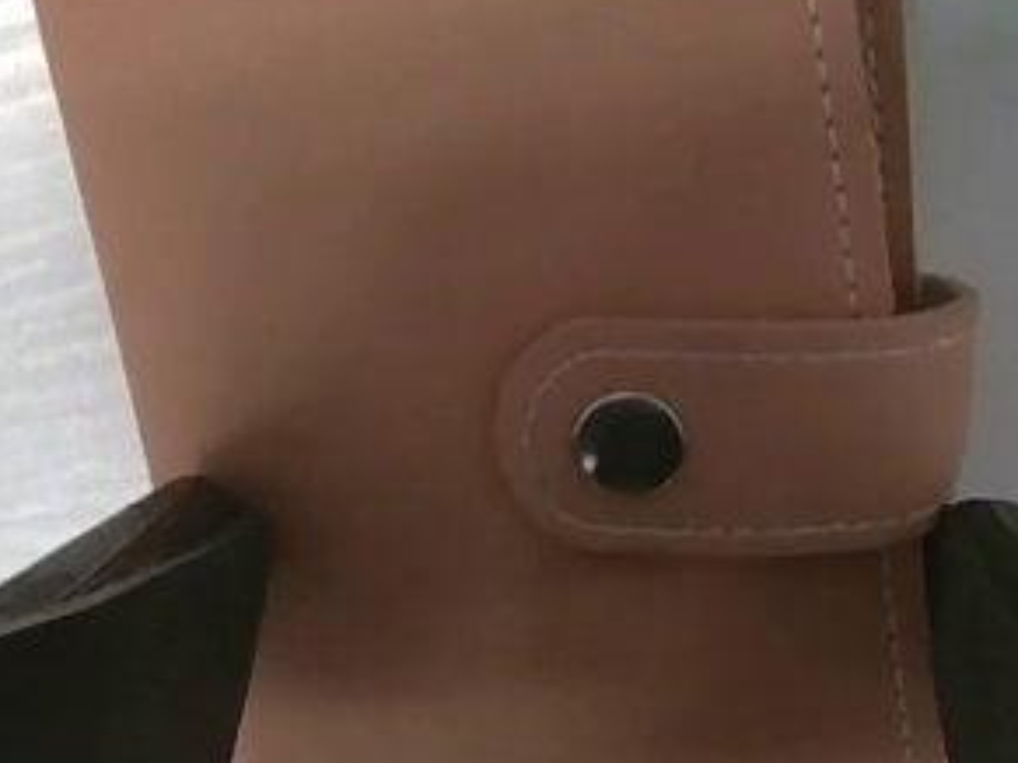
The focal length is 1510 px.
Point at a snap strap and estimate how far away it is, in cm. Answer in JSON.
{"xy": [732, 432], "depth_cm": 13.4}
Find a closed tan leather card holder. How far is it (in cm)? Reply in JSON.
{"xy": [439, 138], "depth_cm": 13.0}
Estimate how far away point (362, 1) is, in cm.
12.7
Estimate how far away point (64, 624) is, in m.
0.100
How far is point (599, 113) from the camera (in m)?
0.130
